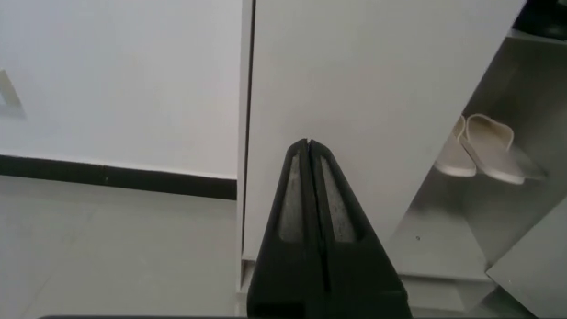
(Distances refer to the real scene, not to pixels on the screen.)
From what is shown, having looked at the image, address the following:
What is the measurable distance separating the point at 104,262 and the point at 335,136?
1.829 ft

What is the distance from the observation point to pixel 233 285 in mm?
600

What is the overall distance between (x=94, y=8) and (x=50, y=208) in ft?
1.530

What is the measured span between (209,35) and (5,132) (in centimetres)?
53.7

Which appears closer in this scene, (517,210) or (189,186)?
(517,210)

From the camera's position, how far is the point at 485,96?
1.876ft

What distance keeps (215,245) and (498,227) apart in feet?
1.830

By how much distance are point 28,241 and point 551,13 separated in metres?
0.927

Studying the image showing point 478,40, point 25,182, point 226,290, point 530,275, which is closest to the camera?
point 478,40

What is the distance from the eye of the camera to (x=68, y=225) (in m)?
0.657

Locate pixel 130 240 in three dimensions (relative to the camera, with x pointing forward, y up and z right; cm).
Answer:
(64.7, -17.6, -33.5)

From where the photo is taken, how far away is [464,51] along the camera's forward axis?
0.891 ft

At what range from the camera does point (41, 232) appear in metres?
0.640

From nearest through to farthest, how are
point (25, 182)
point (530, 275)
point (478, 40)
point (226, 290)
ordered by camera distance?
1. point (478, 40)
2. point (530, 275)
3. point (226, 290)
4. point (25, 182)

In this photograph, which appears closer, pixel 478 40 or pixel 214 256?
pixel 478 40

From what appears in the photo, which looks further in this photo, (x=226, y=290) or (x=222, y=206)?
(x=222, y=206)

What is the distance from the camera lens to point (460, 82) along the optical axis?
0.955 feet

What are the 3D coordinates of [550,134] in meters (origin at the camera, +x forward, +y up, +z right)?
(0.457, 0.038, 0.411)

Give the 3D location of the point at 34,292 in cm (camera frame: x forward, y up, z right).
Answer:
(54.8, -24.8, -46.3)

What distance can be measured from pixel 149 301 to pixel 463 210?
665 mm

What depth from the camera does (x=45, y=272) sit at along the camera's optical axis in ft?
1.895

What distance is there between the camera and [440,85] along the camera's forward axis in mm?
294

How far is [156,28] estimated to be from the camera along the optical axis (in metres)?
0.518
